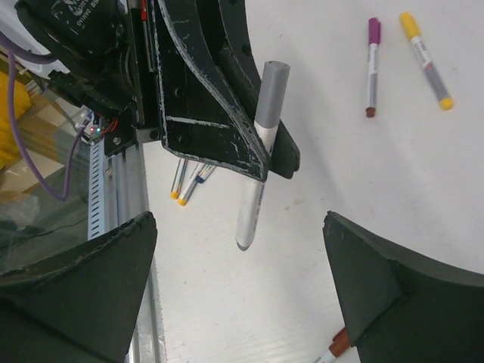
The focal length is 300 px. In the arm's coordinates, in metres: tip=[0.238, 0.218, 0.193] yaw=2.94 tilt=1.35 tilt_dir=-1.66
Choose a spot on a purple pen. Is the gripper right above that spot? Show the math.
Purple pen: pixel (373, 24)
Spot straight below the gripper: (317, 269)
Gap right in the image ≈ 0.104 m
Gap up in the image ≈ 0.288 m
Image right, in the arm's axes = (cos(yaw), sin(yaw)) = (cos(2.94), sin(2.94)) = (-0.980, 0.200)
Image up, in the arm's axes = (-sin(yaw), cos(yaw)) = (-0.200, -0.980)
Move = gap right × image right + gap up × image up = 0.104 × (-0.980, 0.200) + 0.288 × (-0.200, -0.980) = (-0.160, -0.261) m
Target = tip + move = (0.238, 0.218) + (-0.160, -0.261) = (0.078, -0.043) m
Length of the move = √((-0.160)² + (-0.261)²) = 0.306 m
Lined up (within 0.02 m)? 0.306 ≥ 0.02, so no
